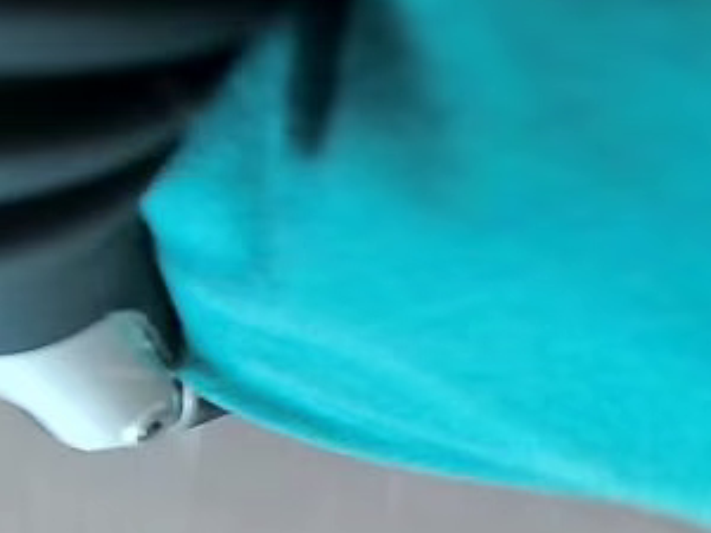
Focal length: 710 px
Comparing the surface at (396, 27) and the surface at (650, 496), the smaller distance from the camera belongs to the surface at (396, 27).
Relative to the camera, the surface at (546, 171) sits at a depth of 0.082 meters.
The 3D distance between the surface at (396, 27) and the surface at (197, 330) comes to 0.062 meters.
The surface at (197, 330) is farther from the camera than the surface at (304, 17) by 0.041 meters.
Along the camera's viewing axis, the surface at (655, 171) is 0.079 meters out.
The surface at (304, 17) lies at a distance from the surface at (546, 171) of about 0.030 meters.
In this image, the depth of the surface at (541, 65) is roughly 0.075 meters.
